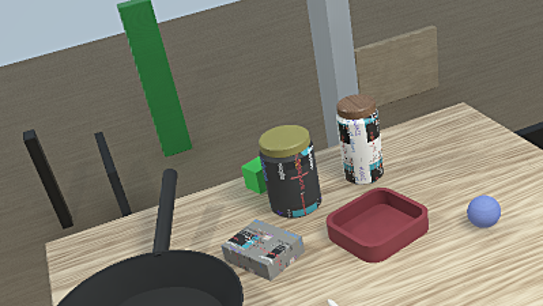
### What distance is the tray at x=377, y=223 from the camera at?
89.9 cm

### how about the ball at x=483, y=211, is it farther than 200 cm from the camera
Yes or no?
no

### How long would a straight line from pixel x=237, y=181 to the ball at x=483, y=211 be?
40.8 cm

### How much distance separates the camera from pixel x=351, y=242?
84.4 cm

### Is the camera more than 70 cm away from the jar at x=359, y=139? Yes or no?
yes

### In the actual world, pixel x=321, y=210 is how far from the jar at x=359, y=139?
11.6 cm

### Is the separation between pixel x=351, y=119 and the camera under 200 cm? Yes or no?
yes

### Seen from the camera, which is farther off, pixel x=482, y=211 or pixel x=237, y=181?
pixel x=237, y=181

